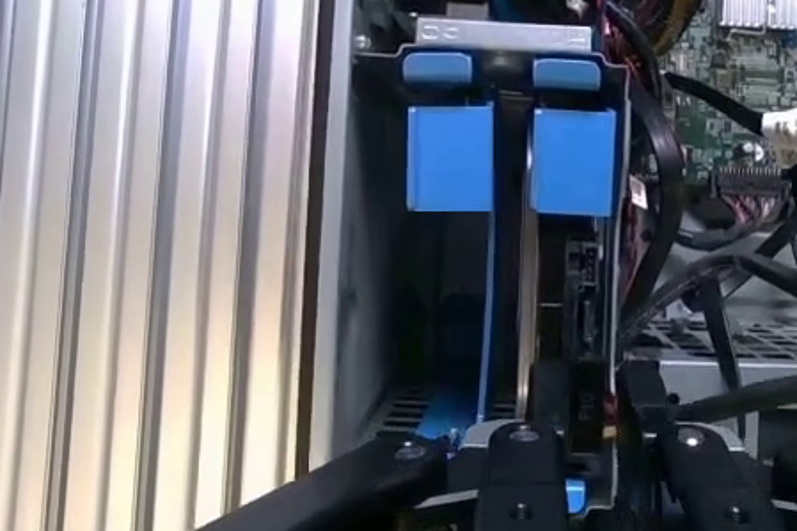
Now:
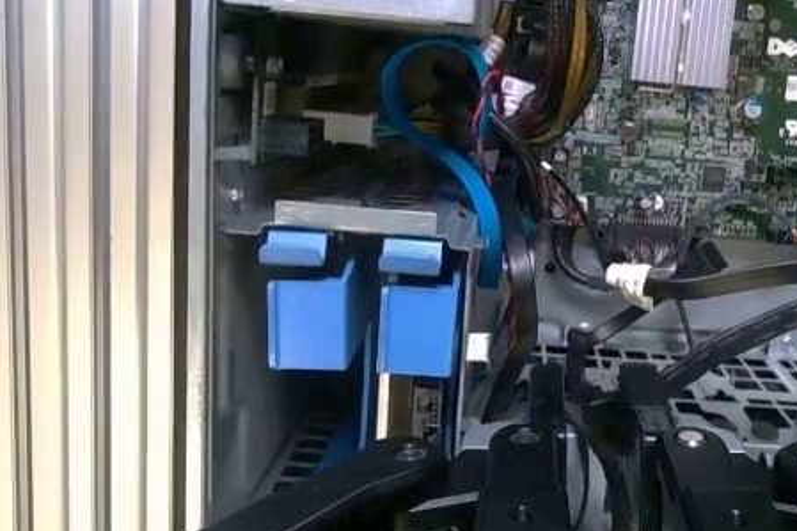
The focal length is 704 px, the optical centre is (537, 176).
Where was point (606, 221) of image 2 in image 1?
[705, 174]
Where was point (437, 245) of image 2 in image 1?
[593, 64]
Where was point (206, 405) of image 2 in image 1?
[339, 243]
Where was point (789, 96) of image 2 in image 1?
out of view
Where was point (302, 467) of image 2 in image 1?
[406, 417]
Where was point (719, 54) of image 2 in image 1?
out of view
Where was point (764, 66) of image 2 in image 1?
out of view
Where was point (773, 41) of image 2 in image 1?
out of view
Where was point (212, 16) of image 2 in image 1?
out of view
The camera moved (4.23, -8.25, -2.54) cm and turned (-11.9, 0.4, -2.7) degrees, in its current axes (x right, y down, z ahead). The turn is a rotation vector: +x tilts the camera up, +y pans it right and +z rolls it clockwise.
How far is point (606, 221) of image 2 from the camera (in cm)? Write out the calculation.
Same point in image 1: (705, 174)
Lens distortion: small
With the camera's turn undone = (705, 174) rotated by (11.9, -0.4, 2.7) degrees = (707, 34)
Shift in y = 34 - 221 = -187 px
Pixels from centre = 34 - 176 = -142 px
Depth = (focal length * move down - pixels from centre * move ahead) / shift = (704 * (-8.25) - (-142) * (-2.54)) / (-187) = (-5808 - 360.68) / (-187) = -6168.68 / (-187) = 33.0 cm
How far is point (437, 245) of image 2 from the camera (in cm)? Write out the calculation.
Same point in image 1: (593, 64)
Lens distortion: small
With the camera's turn undone = (593, 64) rotated by (11.9, -0.4, 2.7) degrees = (600, -90)
Shift in y = -90 - 245 = -335 px
Pixels from centre = -90 - 176 = -266 px
Depth = (focal length * move down - pixels from centre * move ahead) / shift = (704 * (-8.25) - (-266) * (-2.54)) / (-335) = (-5808 - 675.64) / (-335) = -6483.64 / (-335) = 19.4 cm
